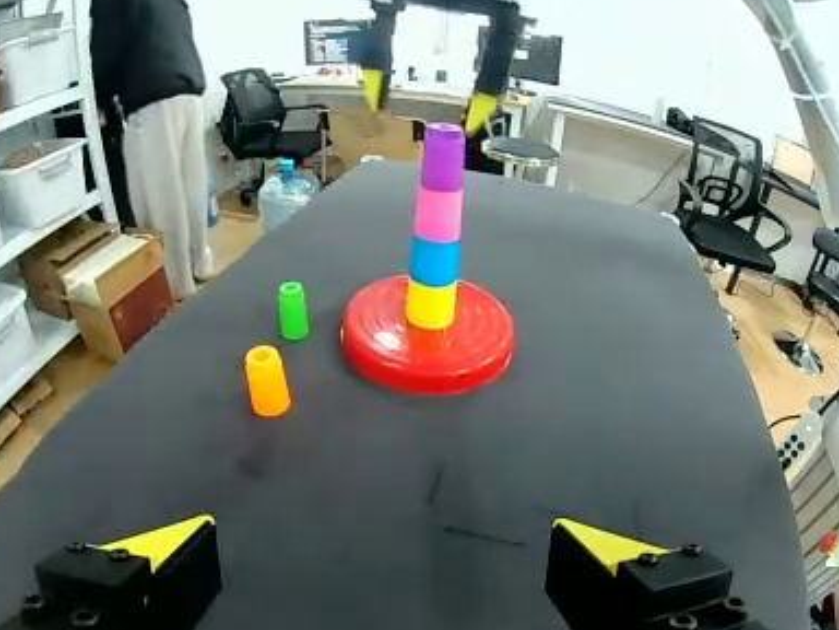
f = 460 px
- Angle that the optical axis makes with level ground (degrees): 33
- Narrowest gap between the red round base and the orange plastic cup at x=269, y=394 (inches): 2.8
